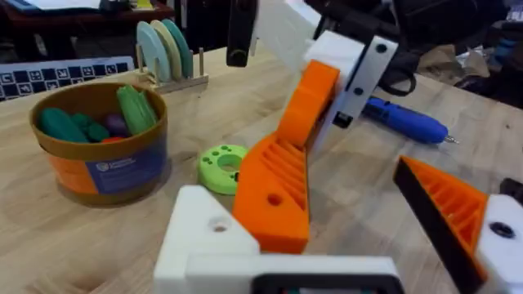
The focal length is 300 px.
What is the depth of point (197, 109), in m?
0.552
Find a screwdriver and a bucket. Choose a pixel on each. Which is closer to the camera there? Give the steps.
Screwdriver: at (413, 123), depth ≈ 53.7 cm
Bucket: at (108, 171), depth ≈ 30.9 cm
Comparison: 30.9 < 53.7
Closer to the camera: bucket
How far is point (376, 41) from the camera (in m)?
0.214
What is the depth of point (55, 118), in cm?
32.2
